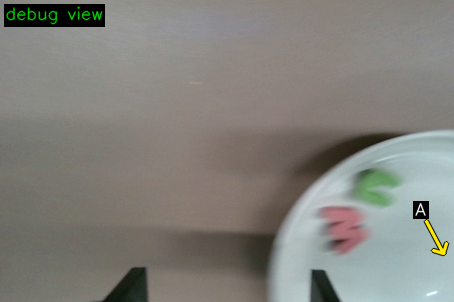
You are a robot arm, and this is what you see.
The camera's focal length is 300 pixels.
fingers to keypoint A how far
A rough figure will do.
16 centimeters.
